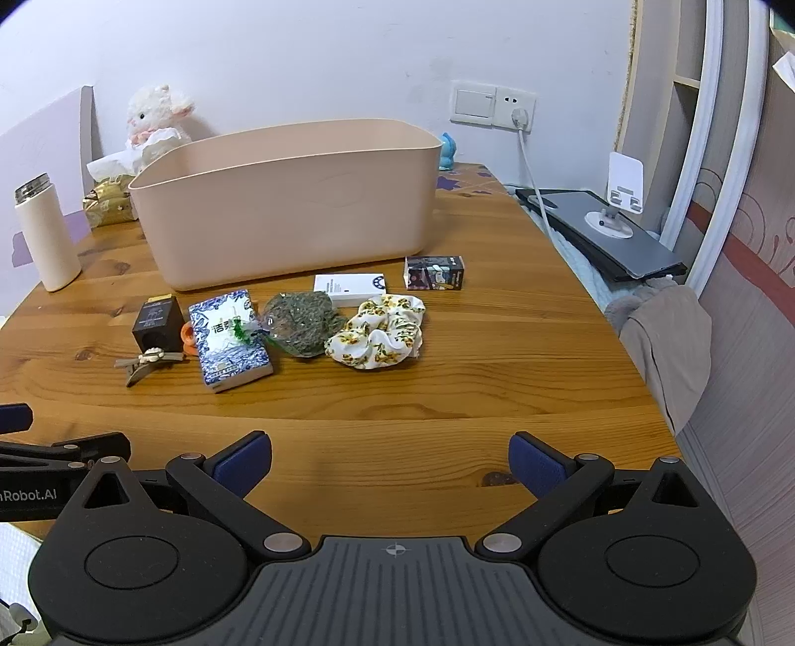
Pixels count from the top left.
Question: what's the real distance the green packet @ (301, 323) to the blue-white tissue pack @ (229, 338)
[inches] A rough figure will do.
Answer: 2 in

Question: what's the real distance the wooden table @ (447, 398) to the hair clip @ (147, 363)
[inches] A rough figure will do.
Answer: 8 in

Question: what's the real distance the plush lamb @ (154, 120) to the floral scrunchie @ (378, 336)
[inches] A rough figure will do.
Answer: 24 in

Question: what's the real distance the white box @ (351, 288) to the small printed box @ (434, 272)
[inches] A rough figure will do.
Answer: 3 in

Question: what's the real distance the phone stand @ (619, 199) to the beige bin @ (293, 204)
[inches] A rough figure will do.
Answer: 19 in

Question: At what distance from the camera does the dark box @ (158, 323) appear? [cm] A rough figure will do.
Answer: 23 cm

